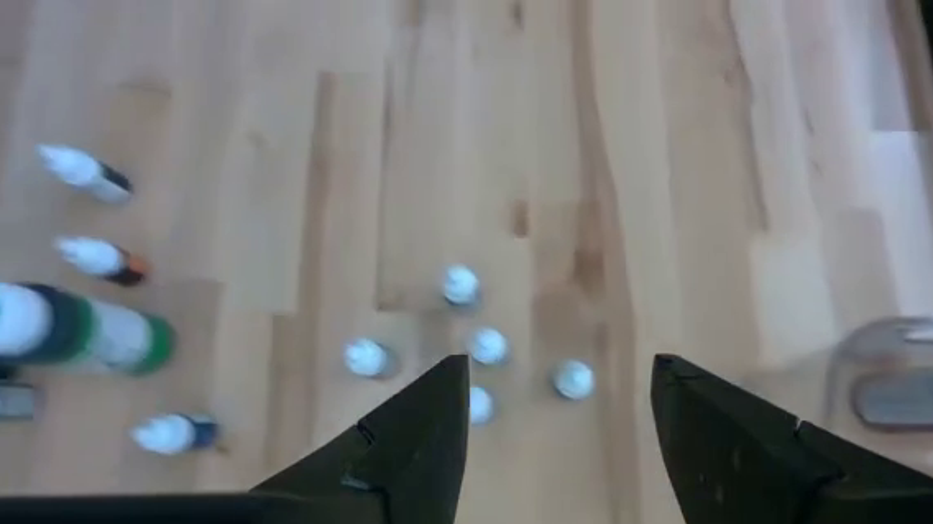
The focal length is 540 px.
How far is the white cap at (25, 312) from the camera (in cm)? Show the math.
Physical size ≈ 2.5 cm
Edge pixels: (25, 288), (25, 352)
Apparent size = 352 - 288 = 64 px
Depth = focal length · physical size / apparent size = 540 · 2.5 / 64 = 21.1 cm
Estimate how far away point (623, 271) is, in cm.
31.2
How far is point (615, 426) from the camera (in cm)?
29.1
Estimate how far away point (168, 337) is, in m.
0.29
